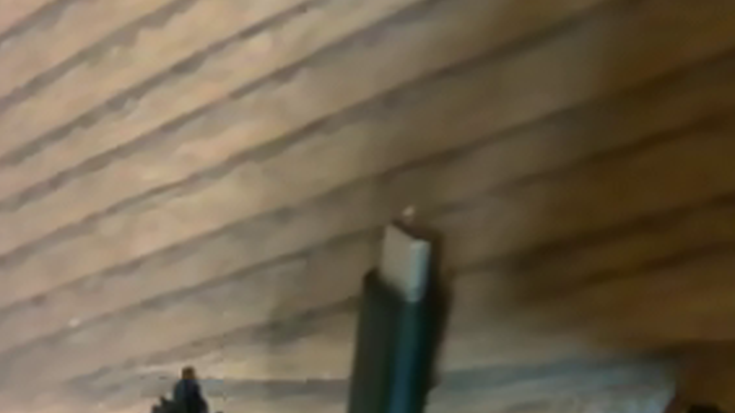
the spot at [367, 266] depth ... 0.107 m
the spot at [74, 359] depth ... 0.133 m
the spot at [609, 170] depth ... 0.091 m
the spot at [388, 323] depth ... 0.106 m
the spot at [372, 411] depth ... 0.110 m
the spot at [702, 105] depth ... 0.085 m
